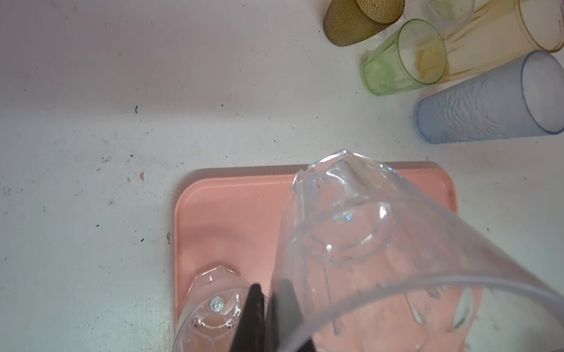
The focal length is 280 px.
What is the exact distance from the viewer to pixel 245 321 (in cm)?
8.1

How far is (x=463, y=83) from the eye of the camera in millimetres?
341

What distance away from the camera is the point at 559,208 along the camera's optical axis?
51.7cm

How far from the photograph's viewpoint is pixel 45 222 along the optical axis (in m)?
0.244

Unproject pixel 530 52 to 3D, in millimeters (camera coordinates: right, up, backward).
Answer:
(250, 118, -279)

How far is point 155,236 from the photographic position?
277 millimetres

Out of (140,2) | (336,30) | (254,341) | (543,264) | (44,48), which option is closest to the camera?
(254,341)

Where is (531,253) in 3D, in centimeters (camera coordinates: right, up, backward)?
(40.4, -11.4, -48.3)

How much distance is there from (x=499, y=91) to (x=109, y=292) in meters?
0.429

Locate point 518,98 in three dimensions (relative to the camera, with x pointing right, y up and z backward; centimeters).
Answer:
(23.1, 7.2, -27.4)

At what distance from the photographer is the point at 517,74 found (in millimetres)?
274

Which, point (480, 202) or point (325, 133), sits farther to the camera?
point (480, 202)

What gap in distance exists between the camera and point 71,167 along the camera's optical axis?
0.250 meters

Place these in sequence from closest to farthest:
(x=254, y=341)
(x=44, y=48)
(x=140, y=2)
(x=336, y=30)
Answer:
(x=254, y=341), (x=44, y=48), (x=140, y=2), (x=336, y=30)

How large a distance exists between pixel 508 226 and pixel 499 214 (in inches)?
1.04

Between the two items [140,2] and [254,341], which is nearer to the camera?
[254,341]

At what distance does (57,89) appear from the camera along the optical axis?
0.246 metres

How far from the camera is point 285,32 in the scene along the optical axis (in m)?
0.334

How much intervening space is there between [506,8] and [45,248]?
505 mm

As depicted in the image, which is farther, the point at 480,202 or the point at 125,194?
the point at 480,202

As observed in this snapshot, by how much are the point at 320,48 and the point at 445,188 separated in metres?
0.263

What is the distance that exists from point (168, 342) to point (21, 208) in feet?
0.582

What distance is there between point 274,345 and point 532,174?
1.985ft
